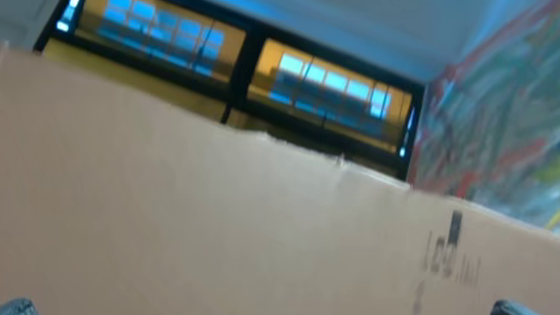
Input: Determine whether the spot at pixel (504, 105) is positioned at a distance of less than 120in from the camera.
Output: yes
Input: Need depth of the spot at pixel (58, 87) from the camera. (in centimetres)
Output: About 75.0cm.
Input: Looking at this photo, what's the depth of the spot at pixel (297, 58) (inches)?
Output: It's 115.9in away.
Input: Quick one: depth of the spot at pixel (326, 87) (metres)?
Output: 2.929m or so.
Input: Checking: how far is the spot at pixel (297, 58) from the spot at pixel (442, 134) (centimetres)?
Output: Around 107.1cm.
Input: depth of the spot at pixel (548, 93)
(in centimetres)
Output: 174.9cm or so.
